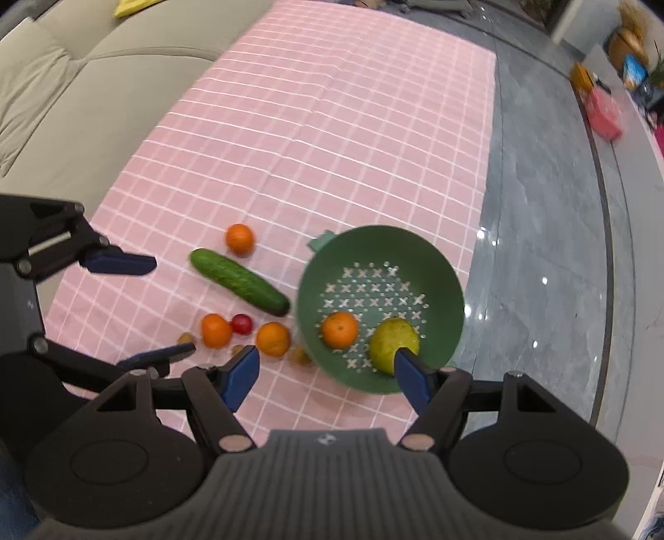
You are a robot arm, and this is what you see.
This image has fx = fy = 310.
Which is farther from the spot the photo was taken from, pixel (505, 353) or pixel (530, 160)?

pixel (530, 160)

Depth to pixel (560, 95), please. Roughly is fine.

approximately 116 cm

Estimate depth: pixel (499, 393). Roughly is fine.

approximately 8 cm

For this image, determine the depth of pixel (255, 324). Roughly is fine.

approximately 40 cm

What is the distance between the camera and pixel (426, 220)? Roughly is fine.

approximately 45 cm

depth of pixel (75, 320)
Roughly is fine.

approximately 39 cm

